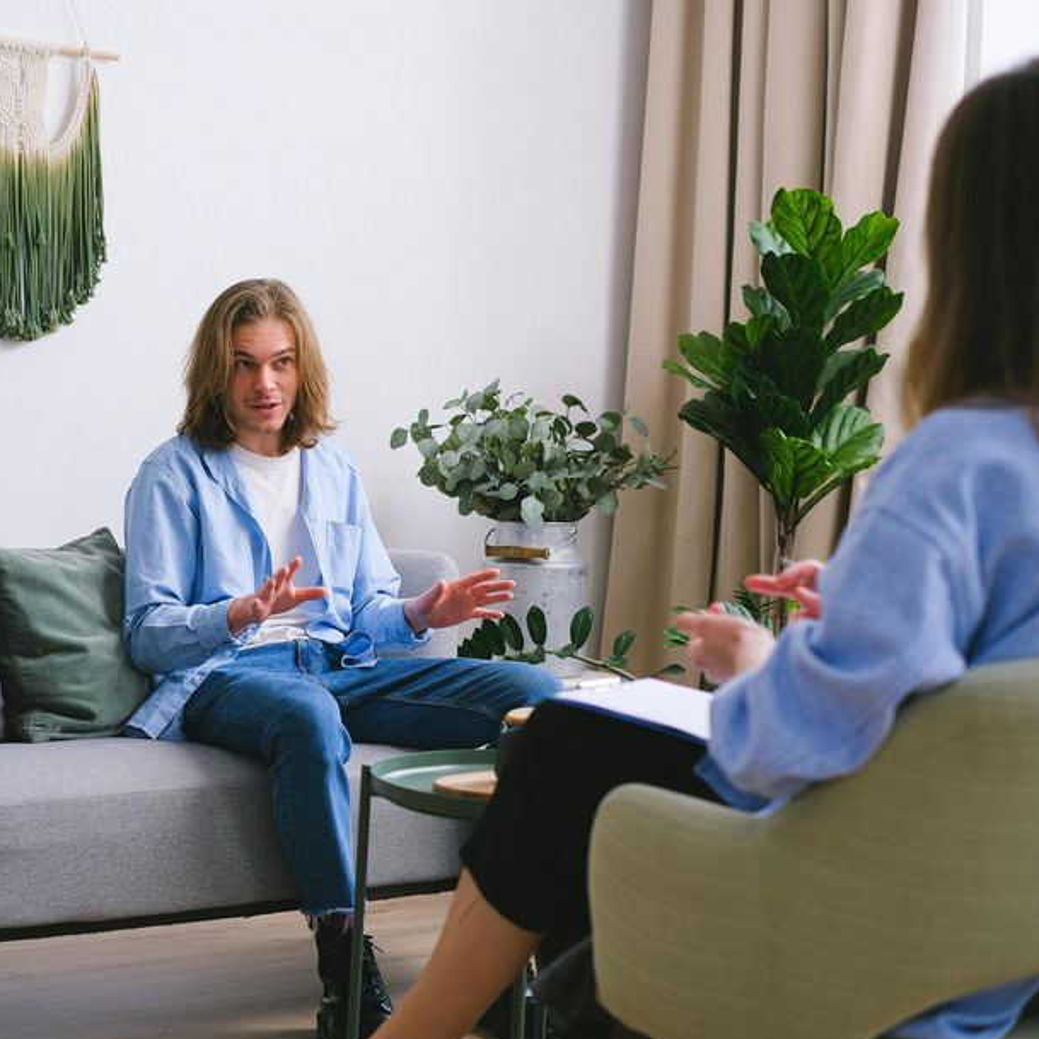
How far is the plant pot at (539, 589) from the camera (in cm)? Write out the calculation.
Edge pixels: (559, 521), (560, 675)
Physical size ≈ 34.5 cm
Apparent size = sqrt((560 - 559)^2 + (675 - 521)^2) = 154 px
Focal length ≈ 1680 px
Depth = focal length * physical size / apparent size = 1680 * 34.5 / 154 = 376.4 cm
